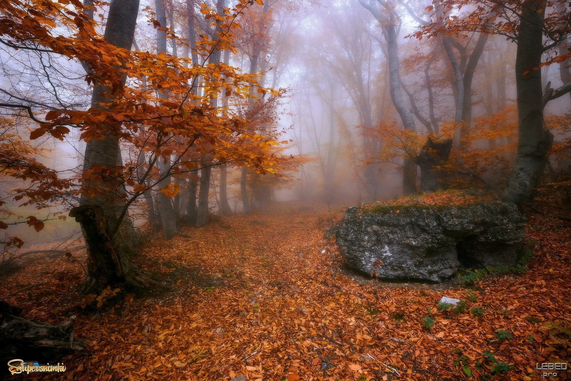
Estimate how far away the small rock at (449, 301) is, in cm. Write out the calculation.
Edge pixels: (440, 298), (459, 302)
Physical span ≈ 31.7 cm
Span in pixels = sqrt((459 - 440)^2 + (302 - 298)^2) = 19 px
Focal length ≈ 190 px
Distance from the camera = focal length * physical span / span in pixels = 190 * 31.7 / 19 = 317.0 cm
